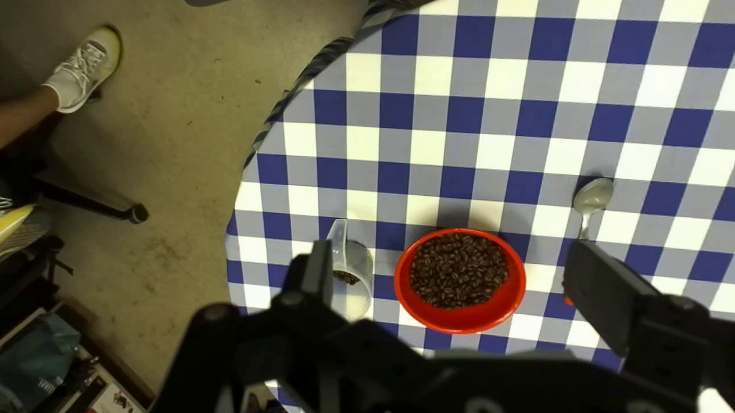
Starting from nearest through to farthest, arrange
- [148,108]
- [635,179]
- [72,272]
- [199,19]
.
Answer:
[635,179]
[199,19]
[148,108]
[72,272]

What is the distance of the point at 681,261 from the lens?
21.71 inches

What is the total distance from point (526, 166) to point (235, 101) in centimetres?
107.7

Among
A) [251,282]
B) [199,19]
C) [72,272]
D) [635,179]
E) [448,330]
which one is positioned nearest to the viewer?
[635,179]

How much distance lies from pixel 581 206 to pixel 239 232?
0.475 metres

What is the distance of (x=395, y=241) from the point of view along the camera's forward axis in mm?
606

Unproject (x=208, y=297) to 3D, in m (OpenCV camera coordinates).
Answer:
(-0.648, 0.370, 1.737)

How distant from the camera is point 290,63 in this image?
1.285 meters

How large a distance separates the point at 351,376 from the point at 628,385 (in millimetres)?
53

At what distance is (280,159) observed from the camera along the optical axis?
580 millimetres

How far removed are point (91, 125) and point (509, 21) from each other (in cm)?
151.3

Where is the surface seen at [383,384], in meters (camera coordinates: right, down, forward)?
(0.003, 0.034, 0.081)

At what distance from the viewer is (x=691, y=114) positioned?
0.479 m

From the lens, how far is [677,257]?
0.550 m

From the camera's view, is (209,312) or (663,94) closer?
(209,312)

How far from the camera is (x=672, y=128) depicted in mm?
488

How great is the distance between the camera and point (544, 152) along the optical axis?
521mm

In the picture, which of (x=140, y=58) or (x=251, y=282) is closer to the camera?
(x=251, y=282)

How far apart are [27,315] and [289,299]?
2132 millimetres

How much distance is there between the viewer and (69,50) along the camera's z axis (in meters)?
1.385

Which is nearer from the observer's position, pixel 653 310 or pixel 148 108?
pixel 653 310

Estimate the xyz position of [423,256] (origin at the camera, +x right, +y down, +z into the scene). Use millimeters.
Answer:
(77, 69, 588)

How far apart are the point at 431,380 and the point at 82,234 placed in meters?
1.991
